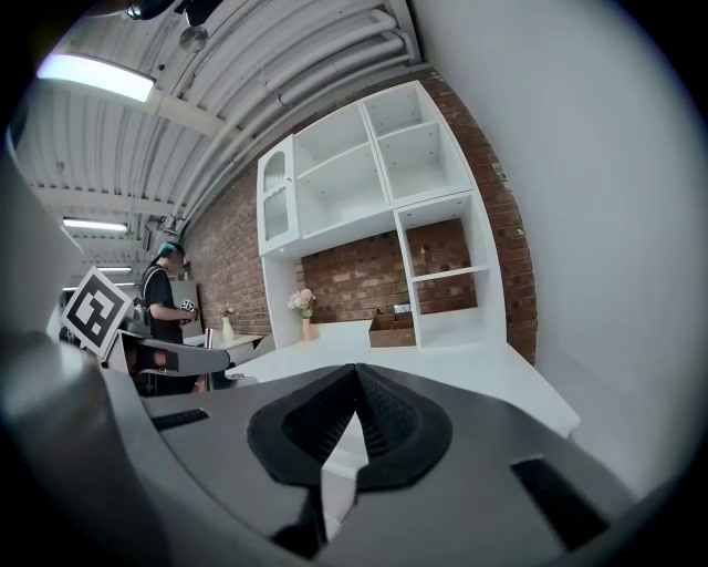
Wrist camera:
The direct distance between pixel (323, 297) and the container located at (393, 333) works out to 56.2 cm.
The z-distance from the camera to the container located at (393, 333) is 63.2 cm.
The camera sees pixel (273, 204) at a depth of 78.3 cm.
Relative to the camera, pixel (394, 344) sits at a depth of 63.2 cm.
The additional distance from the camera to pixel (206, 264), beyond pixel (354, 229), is 117.1 cm.
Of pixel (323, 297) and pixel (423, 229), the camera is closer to pixel (423, 229).
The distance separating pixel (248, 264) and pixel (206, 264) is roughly 119.9 cm.
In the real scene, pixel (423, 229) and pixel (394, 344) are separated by 57.6 cm, point to point.
